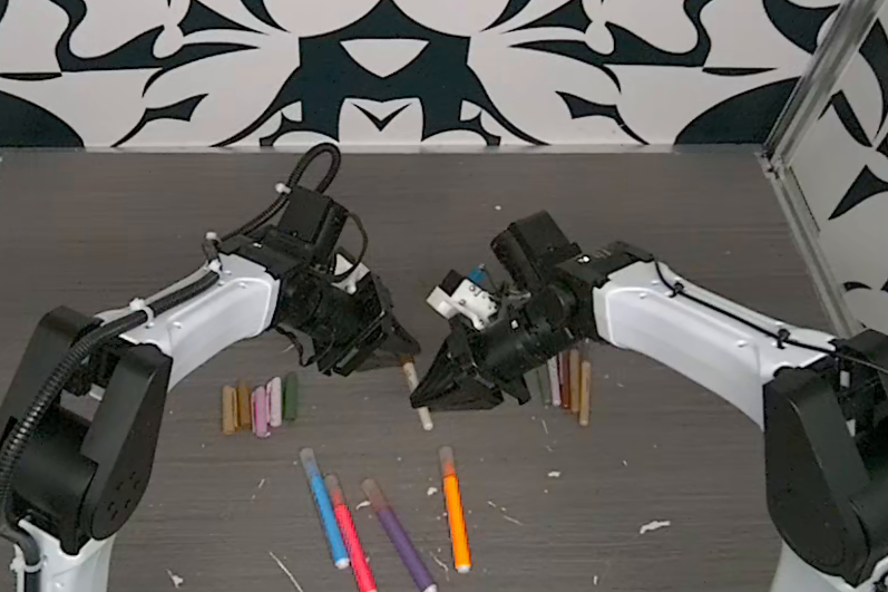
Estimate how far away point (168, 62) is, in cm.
115.9
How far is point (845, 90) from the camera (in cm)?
114.1
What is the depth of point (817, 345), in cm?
53.6
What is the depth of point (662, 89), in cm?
119.8
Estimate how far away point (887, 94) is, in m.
1.044
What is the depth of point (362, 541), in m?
0.873
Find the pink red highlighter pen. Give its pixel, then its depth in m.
(355, 552), 0.860 m
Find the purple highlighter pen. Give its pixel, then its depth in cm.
(423, 582), 84.5 cm
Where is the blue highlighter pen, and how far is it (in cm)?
(321, 494), 89.6 cm
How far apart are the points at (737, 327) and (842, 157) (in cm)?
71.5
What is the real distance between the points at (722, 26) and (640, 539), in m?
0.668
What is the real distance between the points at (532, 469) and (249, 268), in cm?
43.0
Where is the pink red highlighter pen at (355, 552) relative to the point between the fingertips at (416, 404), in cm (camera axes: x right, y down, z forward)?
-6.1, 15.1, 0.1
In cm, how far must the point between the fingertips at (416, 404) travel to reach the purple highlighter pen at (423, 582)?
17.6
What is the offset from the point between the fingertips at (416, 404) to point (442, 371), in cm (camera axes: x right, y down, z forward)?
2.6, -3.5, -1.1
